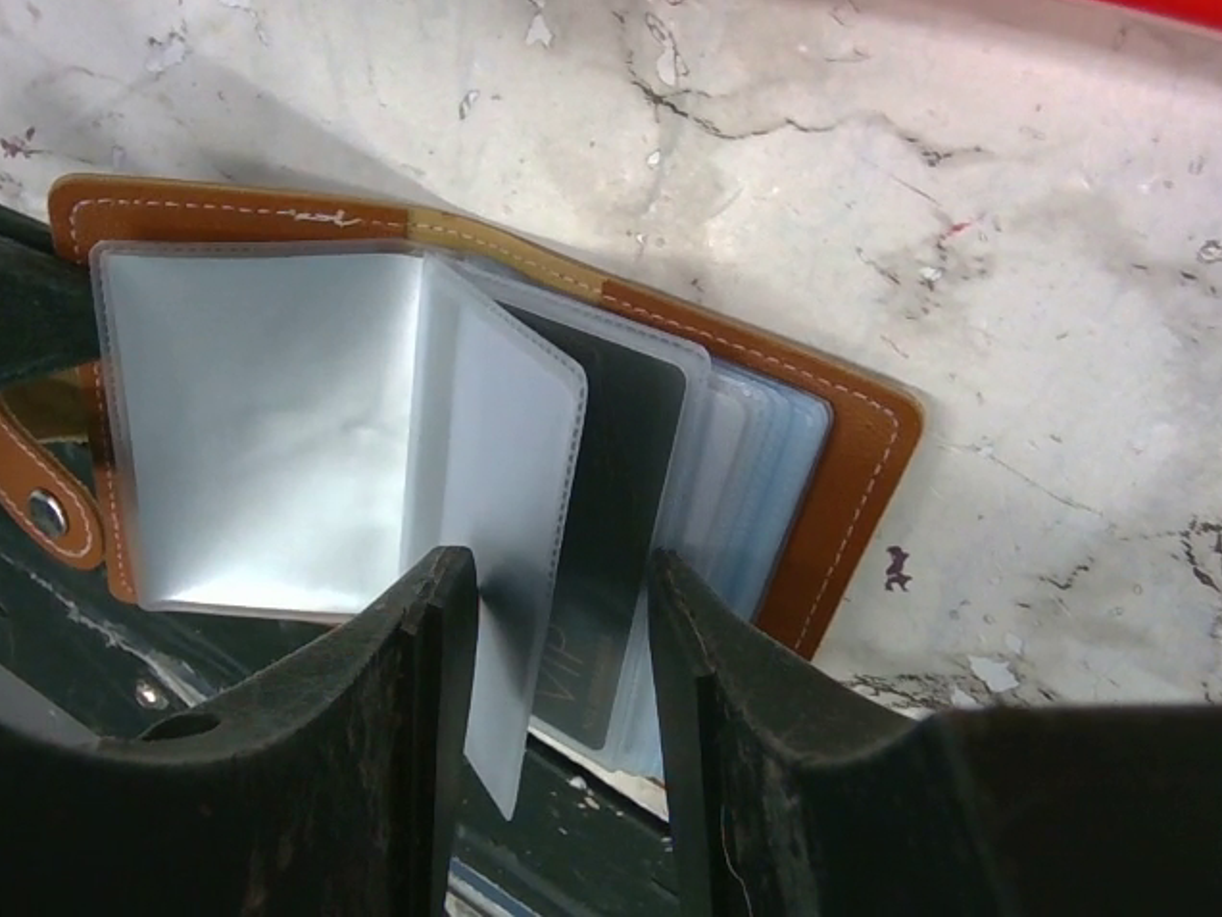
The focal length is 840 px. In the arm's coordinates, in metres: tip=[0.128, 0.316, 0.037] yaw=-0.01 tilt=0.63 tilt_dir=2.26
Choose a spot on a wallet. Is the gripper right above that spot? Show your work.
Wallet: pixel (456, 393)
Where the gripper would land: (560, 566)
Gap right in the picture ≈ -0.024 m
Gap up in the picture ≈ 0.026 m
Picture right, in the arm's axes = (cos(yaw), sin(yaw)) = (cos(-0.01), sin(-0.01)) = (1.000, -0.010)
Picture up, in the arm's axes = (-sin(yaw), cos(yaw)) = (0.010, 1.000)
Move = gap right × picture right + gap up × picture up = -0.024 × (1.000, -0.010) + 0.026 × (0.010, 1.000) = (-0.024, 0.026) m
New position = tip + move = (0.128, 0.316) + (-0.024, 0.026) = (0.104, 0.342) m
Distance to move = √((-0.024)² + 0.026²) = 0.035 m
Lined up (within 0.02 m)? 0.035 ≥ 0.02, so no
